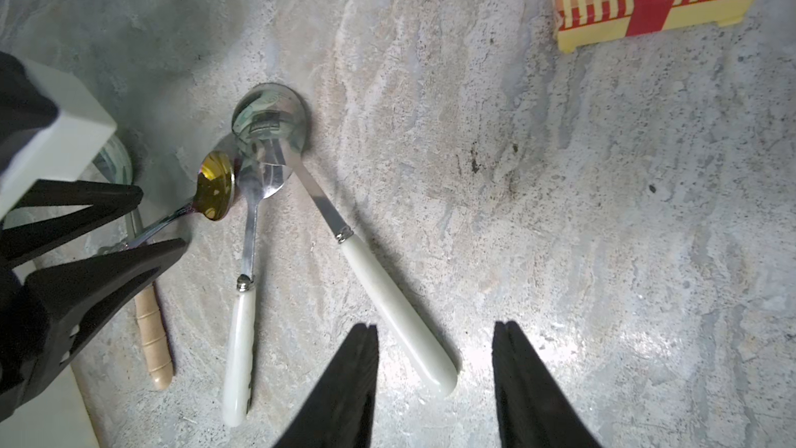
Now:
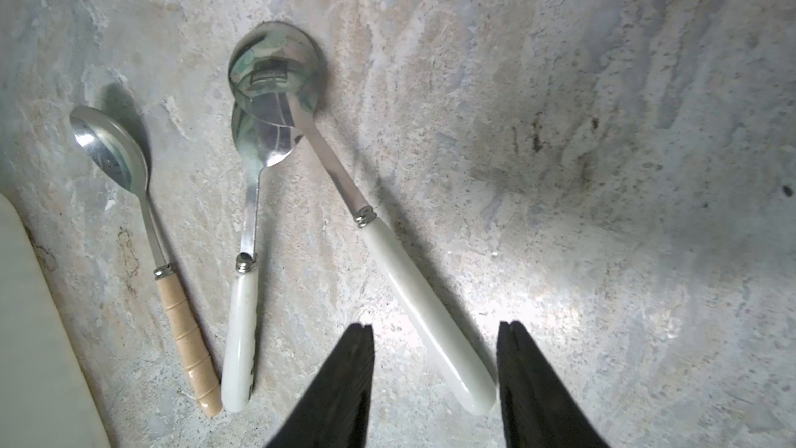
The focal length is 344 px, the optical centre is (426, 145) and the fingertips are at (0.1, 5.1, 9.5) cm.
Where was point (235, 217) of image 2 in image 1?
[235, 246]
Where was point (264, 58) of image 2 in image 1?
[261, 112]
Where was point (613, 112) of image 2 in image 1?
[527, 139]
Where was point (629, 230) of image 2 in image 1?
[547, 228]
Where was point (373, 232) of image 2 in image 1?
[352, 249]
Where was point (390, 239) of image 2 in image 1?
[366, 254]
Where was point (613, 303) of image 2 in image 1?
[542, 289]
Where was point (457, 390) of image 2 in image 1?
[426, 381]
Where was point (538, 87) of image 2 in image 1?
[472, 123]
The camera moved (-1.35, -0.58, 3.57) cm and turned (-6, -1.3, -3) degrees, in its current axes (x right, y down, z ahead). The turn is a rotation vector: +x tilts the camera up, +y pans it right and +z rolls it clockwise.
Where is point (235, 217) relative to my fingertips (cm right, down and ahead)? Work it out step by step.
In image 1: (235, 246)
Lens distortion: small, but non-square pixels can throw off triangulation
Depth ≈ 17.2 cm
Right of the camera ≈ -9.6 cm
Down from the camera ≈ 3.4 cm
From the fingertips = (right, down, depth) − fingertips = (-9.6, 3.4, 17.2) − (0.1, 5.1, 9.5) = (-9.7, -1.7, 7.7) cm
Between the fingers? no
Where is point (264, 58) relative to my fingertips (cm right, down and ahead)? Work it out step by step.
In image 1: (261, 112)
Lens distortion: small
Without the rotation = (261, 112) rotated by (6, 1.3, 3) degrees = (271, 67)
Disparity in y = 67 − 58 = 9 px, too small to triangulate
Depth ≈ 14.9 cm
Right of the camera ≈ -7.0 cm
Down from the camera ≈ -3.5 cm
From the fingertips = (right, down, depth) − fingertips = (-7.0, -3.5, 14.9) − (0.1, 5.1, 9.5) = (-7.1, -8.6, 5.4) cm
Between the fingers? no
